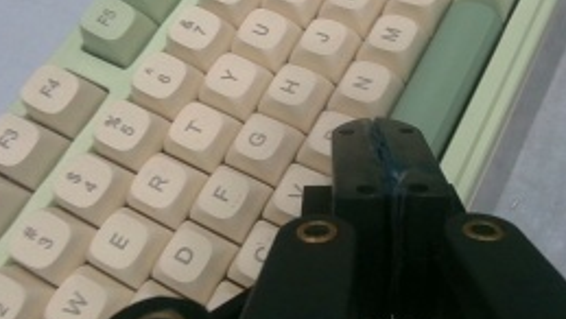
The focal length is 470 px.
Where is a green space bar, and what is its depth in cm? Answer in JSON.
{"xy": [451, 64], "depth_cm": 13.7}
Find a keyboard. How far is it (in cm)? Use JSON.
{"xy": [265, 33], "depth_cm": 14.6}
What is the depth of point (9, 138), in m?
0.135
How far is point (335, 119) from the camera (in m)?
0.133
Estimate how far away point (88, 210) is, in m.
0.129
